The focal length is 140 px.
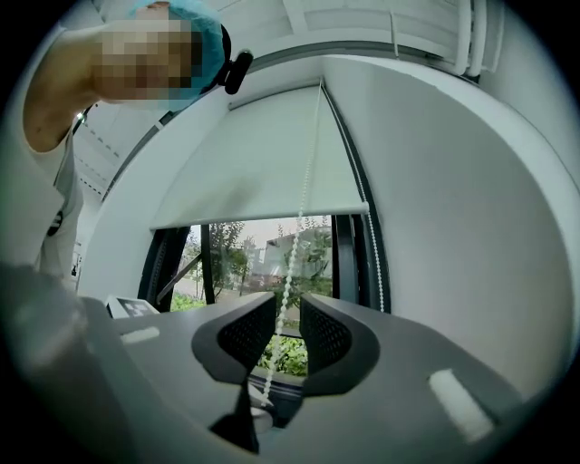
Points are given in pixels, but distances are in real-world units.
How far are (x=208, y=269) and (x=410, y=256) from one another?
0.785 metres

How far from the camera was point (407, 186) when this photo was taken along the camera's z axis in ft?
0.434

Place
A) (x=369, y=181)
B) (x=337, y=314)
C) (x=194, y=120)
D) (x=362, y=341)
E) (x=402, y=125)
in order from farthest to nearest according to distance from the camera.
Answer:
1. (x=194, y=120)
2. (x=369, y=181)
3. (x=402, y=125)
4. (x=337, y=314)
5. (x=362, y=341)

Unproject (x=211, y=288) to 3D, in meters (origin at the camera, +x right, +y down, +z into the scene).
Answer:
(-0.426, 0.315, 0.634)

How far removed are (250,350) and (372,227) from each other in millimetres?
259

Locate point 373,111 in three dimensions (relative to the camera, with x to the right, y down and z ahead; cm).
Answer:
(14.4, -20.7, 17.4)

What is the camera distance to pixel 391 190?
0.175m

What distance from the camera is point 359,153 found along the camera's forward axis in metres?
0.315

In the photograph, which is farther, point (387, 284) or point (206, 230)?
point (206, 230)

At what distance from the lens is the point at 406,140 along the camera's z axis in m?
0.113

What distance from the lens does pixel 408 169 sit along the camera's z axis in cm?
12.4

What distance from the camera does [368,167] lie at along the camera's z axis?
0.870 feet

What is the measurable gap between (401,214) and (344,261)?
0.143 meters

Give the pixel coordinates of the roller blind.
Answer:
(264,173)

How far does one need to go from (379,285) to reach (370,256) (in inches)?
2.08

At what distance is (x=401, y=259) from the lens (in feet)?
0.512

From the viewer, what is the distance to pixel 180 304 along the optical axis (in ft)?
2.805
